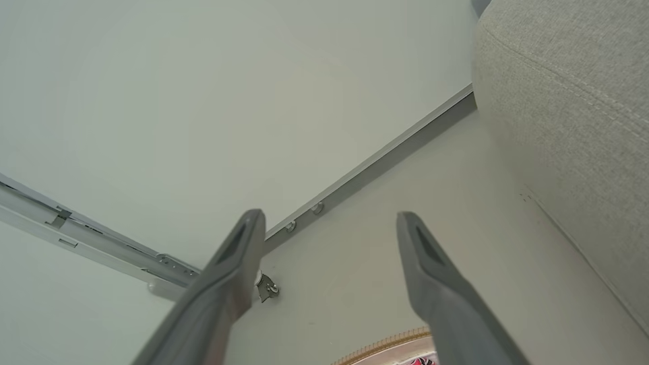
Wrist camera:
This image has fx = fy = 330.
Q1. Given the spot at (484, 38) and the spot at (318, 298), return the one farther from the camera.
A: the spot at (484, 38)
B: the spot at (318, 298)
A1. B: the spot at (318, 298)

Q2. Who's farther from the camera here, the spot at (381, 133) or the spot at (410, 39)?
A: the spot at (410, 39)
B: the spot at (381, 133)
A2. B: the spot at (381, 133)

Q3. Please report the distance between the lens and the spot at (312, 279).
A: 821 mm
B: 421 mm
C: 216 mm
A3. A: 821 mm

